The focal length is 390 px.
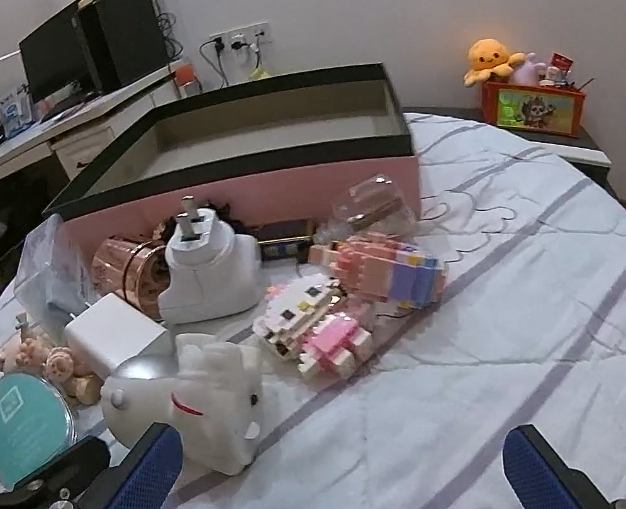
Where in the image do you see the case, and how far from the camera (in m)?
(26, 429), 0.125 m

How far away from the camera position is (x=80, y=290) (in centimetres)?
22.3

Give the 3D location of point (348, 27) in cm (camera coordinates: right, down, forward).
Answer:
(11.0, -82.0, 121.4)

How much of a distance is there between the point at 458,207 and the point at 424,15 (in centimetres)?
121.6

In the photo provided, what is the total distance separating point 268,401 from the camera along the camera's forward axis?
6.30 inches

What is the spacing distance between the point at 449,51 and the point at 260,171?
126.3 centimetres

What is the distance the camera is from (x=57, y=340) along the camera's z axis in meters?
0.196

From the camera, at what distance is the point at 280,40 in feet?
4.263

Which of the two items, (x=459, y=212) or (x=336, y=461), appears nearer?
(x=336, y=461)

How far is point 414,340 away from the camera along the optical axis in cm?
17.0

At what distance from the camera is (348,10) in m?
1.172

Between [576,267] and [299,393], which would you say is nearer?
[299,393]

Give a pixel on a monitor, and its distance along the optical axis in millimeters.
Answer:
[58, 51], 1273 millimeters

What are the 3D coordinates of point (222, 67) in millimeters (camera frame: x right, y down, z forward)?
(-364, -759, 1398)

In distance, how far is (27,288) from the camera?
0.186 metres

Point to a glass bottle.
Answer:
(379, 209)

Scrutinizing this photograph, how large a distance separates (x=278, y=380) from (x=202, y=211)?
0.096 meters

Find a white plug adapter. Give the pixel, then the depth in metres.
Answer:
(209, 272), 0.190 metres

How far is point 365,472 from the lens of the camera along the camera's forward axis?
126 millimetres

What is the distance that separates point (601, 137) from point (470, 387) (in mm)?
1545

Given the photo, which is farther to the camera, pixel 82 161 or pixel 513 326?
pixel 82 161
